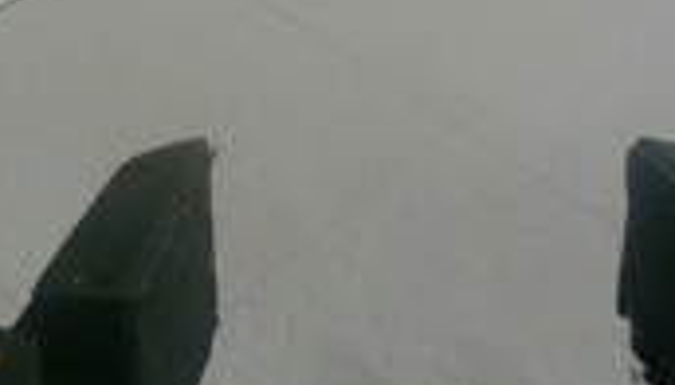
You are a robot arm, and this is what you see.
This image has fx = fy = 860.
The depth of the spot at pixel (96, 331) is 0.071 meters.
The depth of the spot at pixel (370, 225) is 0.167 meters.
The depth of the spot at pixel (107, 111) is 0.185 meters.
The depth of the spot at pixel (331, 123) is 0.185 meters.
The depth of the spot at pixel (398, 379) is 0.147 meters.
